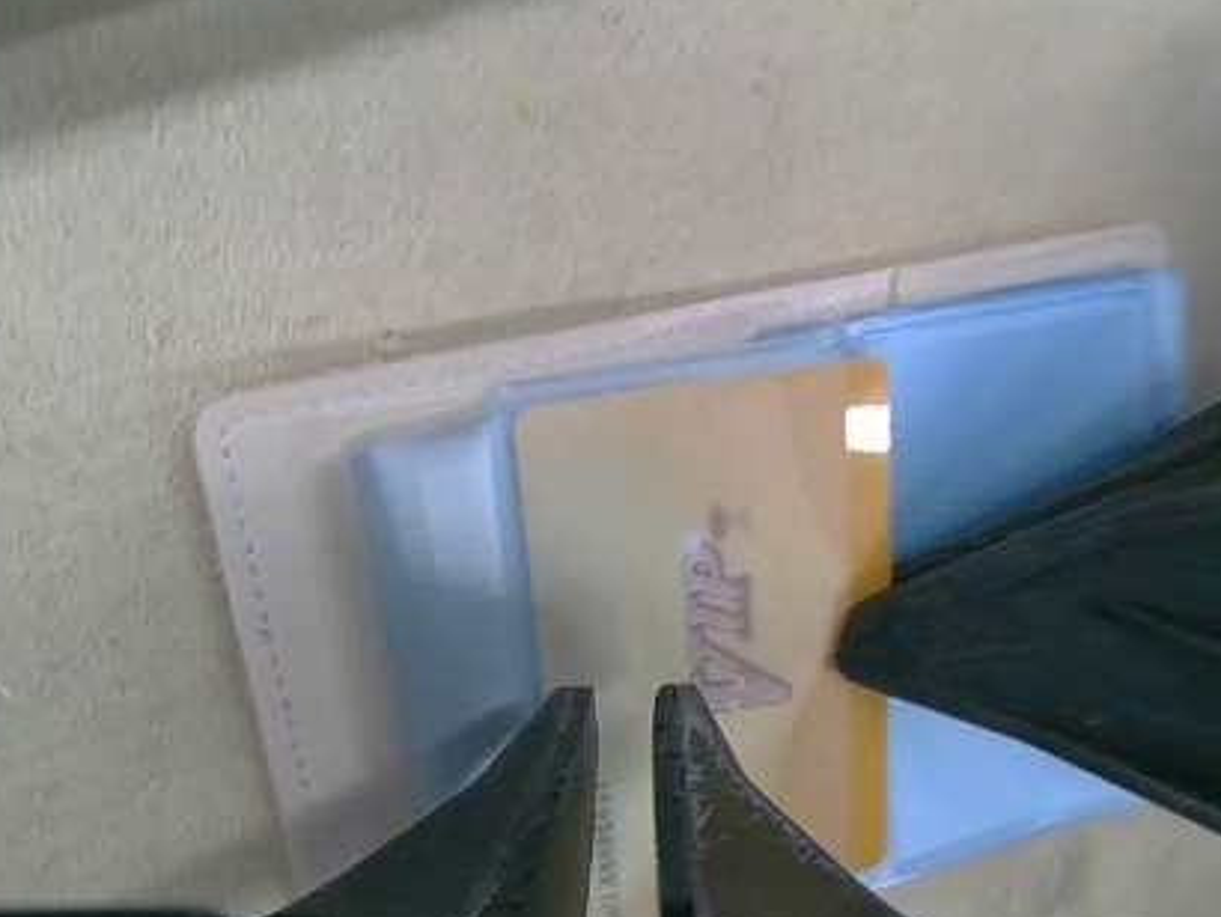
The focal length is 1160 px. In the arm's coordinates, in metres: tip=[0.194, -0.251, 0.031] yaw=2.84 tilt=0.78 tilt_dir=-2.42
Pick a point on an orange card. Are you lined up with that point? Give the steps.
Orange card: at (719, 537)
Where the gripper would land if it went straight down: (575, 675)
Error right in the picture ≈ 0.019 m
Error up in the picture ≈ 0.020 m
Picture right, in the arm's axes = (cos(yaw), sin(yaw)) = (cos(2.84), sin(2.84)) = (-0.955, 0.297)
Picture up, in the arm's axes = (-sin(yaw), cos(yaw)) = (-0.297, -0.955)
Move = error right × picture right + error up × picture up = 0.019 × (-0.955, 0.297) + 0.020 × (-0.297, -0.955) = (-0.024, -0.013) m
New position = tip + move = (0.194, -0.251) + (-0.024, -0.013) = (0.170, -0.264) m
Distance to move = √((-0.024)² + (-0.013)²) = 0.027 m
Lined up (within 0.02 m)? 0.027 ≥ 0.02, so no
